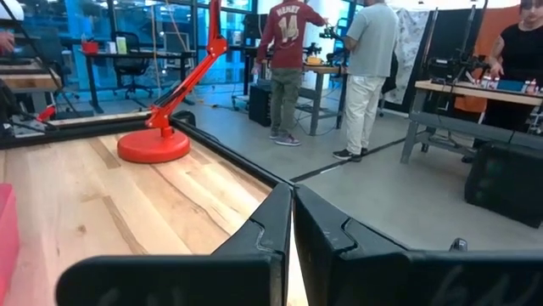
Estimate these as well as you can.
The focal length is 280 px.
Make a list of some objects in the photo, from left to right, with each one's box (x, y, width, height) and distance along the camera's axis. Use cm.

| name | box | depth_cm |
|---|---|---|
| wooden workbench | [0, 134, 307, 172] | 40.9 |
| red cup | [81, 42, 17, 12] | 309.5 |
| black office chair | [114, 31, 39, 68] | 352.2 |
| red desk lamp | [117, 0, 110, 163] | 58.3 |
| black box | [249, 85, 23, 43] | 332.8 |
| black box | [465, 143, 78, 85] | 181.8 |

